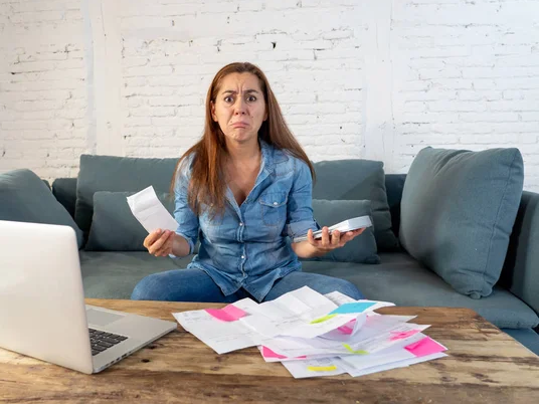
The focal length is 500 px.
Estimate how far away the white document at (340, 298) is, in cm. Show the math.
Edge pixels: (324, 294), (355, 300)
Physical size ≈ 7.4 cm
Size in the image = sqrt((355 - 324)^2 + (300 - 294)^2) = 32 px
Depth = focal length * physical size / size in the image = 500 * 7.4 / 32 = 115.6 cm
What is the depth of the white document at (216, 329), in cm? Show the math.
Edge pixels: (175, 319), (257, 304)
Physical size ≈ 17.8 cm
Size in the image = sqrt((257 - 175)^2 + (319 - 304)^2) = 83 px
Depth = focal length * physical size / size in the image = 500 * 17.8 / 83 = 107.2 cm
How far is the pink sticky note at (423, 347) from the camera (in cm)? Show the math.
Edge pixels: (404, 347), (446, 348)
Physical size ≈ 8.1 cm
Size in the image = sqrt((446 - 404)^2 + (348 - 347)^2) = 42 px
Depth = focal length * physical size / size in the image = 500 * 8.1 / 42 = 96.4 cm
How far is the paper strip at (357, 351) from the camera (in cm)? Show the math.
Edge pixels: (343, 345), (367, 353)
Physical size ≈ 4.8 cm
Size in the image = sqrt((367 - 343)^2 + (353 - 345)^2) = 25 px
Depth = focal length * physical size / size in the image = 500 * 4.8 / 25 = 96.0 cm
